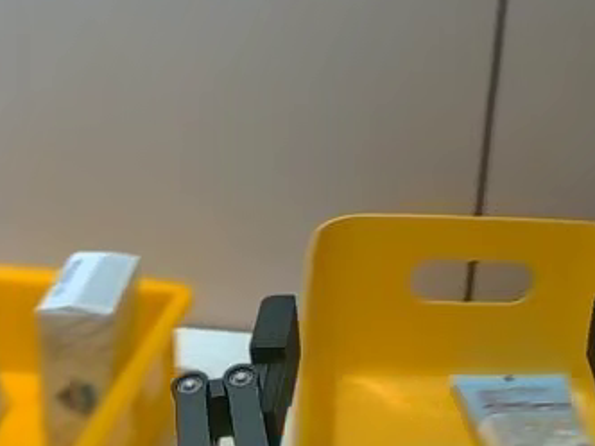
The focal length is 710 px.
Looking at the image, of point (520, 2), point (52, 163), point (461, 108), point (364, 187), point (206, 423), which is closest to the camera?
point (206, 423)

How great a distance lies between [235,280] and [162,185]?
3.32 inches

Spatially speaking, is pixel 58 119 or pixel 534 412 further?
pixel 58 119

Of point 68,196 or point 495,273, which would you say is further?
point 68,196

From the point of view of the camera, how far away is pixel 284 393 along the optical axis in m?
0.15

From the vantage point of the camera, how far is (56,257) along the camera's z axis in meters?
0.53

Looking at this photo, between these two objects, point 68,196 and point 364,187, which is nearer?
point 364,187

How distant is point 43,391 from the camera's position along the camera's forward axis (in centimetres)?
37.6

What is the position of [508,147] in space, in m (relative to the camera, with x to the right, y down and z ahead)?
(0.136, -0.049, 0.441)

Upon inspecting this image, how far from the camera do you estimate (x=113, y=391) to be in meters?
0.35

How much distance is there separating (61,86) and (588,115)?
339 mm

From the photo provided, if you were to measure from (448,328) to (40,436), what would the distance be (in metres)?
0.25

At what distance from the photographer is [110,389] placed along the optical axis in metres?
0.37

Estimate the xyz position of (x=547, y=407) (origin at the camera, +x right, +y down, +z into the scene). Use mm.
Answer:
(151, 112, 415)

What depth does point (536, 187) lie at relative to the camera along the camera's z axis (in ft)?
1.47

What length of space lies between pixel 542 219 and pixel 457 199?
0.06 m

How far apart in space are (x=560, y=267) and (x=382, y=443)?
154 millimetres

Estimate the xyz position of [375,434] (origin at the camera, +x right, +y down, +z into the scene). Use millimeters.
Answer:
(47, 126, 427)

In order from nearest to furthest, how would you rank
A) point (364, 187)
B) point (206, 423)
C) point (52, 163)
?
point (206, 423), point (364, 187), point (52, 163)

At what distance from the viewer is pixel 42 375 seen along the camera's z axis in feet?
1.22

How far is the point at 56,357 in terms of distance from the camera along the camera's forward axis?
0.37 metres

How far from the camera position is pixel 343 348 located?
45.7 cm

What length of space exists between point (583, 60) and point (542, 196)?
0.307 ft
